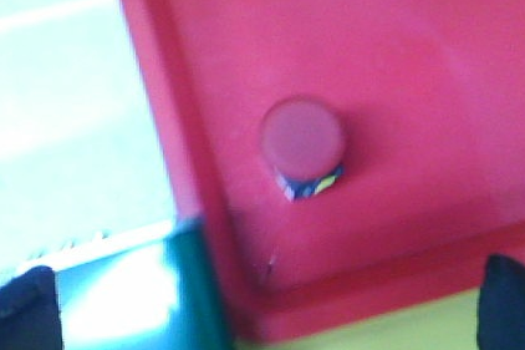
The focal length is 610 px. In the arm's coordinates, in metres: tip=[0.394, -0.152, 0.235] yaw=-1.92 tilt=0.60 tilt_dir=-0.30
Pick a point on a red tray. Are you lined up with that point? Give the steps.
Red tray: pixel (472, 5)
Where the gripper would land if it went straight down: (293, 299)
Offset right in the picture ≈ 0.105 m
Offset up in the picture ≈ 0.161 m
Picture right, in the arm's axes = (cos(yaw), sin(yaw)) = (cos(-1.92), sin(-1.92)) = (-0.342, -0.940)
Picture up, in the arm's axes = (-sin(yaw), cos(yaw)) = (0.940, -0.342)
Move = offset right × picture right + offset up × picture up = 0.105 × (-0.342, -0.940) + 0.161 × (0.940, -0.342) = (0.115, -0.154) m
New position = tip + move = (0.394, -0.152) + (0.115, -0.154) = (0.509, -0.306) m
Distance to move = √(0.115² + (-0.154)²) = 0.192 m
Lined up (within 0.02 m)? 0.192 ≥ 0.02, so no
